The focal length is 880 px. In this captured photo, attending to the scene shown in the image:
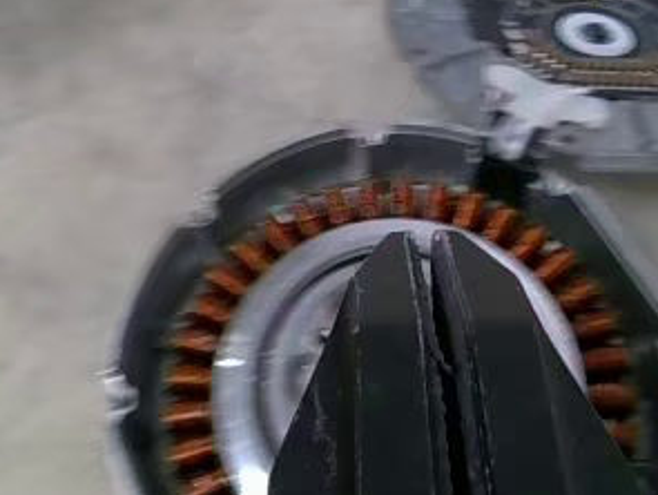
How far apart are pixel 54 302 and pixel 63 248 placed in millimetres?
12

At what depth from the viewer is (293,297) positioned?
0.143 meters

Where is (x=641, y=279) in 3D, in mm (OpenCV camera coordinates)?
(49, 5, 140)

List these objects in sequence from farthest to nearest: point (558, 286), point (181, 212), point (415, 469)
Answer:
point (181, 212)
point (558, 286)
point (415, 469)

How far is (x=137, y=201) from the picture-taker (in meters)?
0.184

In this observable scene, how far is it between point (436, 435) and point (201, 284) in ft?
0.273

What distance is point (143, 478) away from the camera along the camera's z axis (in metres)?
0.133

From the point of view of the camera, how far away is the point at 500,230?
15.0cm

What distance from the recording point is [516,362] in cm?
7.4

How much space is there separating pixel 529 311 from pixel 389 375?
0.051ft

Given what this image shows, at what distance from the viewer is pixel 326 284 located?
14.4cm

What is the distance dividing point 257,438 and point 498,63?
3.35 inches

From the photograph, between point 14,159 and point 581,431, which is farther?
point 14,159

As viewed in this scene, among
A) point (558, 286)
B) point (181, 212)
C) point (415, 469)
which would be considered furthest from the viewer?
point (181, 212)

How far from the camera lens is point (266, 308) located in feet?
0.466

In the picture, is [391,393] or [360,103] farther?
[360,103]

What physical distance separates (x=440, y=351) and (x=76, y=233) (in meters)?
0.120

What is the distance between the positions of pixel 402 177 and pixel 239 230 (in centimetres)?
3.2

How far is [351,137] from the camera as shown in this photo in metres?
0.157

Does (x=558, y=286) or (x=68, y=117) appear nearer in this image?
(x=558, y=286)

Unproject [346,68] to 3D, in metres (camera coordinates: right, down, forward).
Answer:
(0.004, -0.041, 0.198)

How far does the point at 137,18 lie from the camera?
8.15 inches

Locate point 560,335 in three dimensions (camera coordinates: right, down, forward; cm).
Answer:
(3.6, 1.3, 13.9)
